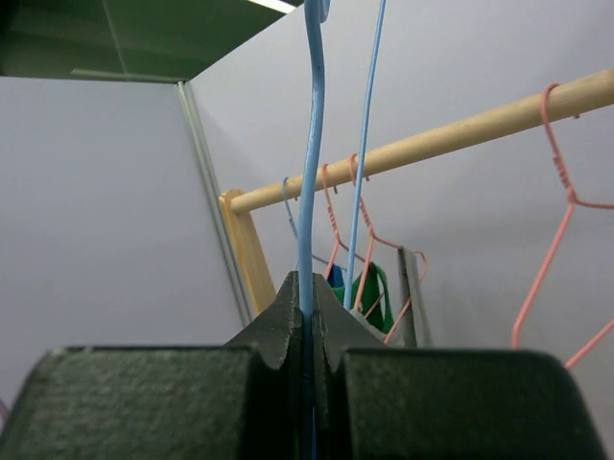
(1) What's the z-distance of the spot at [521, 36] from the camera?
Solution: 54.2 cm
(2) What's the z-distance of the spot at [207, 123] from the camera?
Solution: 100.7 cm
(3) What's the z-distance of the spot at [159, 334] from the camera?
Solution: 88.9 cm
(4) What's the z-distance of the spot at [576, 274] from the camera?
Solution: 56.8 cm
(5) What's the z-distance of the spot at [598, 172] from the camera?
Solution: 52.4 cm
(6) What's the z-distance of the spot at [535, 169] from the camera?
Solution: 56.8 cm
